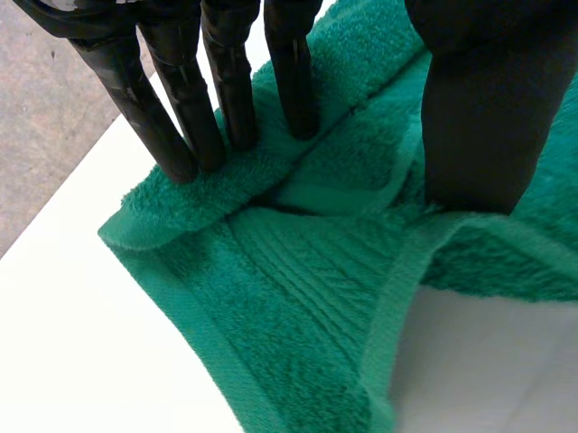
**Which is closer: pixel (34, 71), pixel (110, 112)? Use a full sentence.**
Pixel (34, 71) and pixel (110, 112) differ in depth, and the closer of them is pixel (34, 71).

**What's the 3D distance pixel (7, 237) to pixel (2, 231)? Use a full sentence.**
The direct distance between pixel (7, 237) and pixel (2, 231) works out to 1.1 cm.

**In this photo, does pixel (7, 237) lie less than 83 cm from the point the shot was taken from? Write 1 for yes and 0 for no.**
1

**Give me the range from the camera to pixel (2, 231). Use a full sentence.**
In this image, the depth of pixel (2, 231) is roughly 47.4 cm.

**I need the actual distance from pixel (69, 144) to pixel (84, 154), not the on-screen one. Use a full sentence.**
The vector from pixel (69, 144) to pixel (84, 154) has a length of 2.1 cm.

